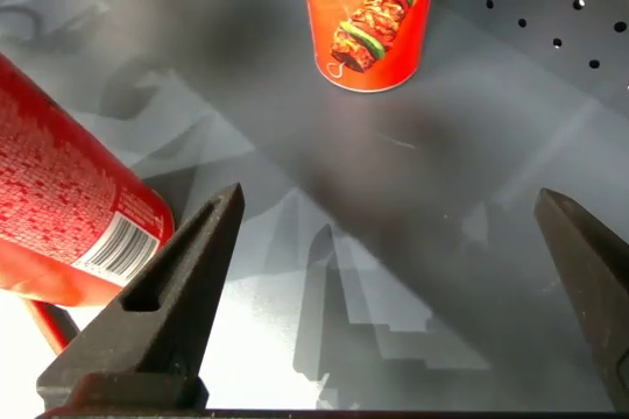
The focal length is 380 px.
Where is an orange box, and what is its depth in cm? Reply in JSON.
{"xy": [368, 30], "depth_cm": 21.0}
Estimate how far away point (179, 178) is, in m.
0.221
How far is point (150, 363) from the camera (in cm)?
6.7
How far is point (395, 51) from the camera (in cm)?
22.6
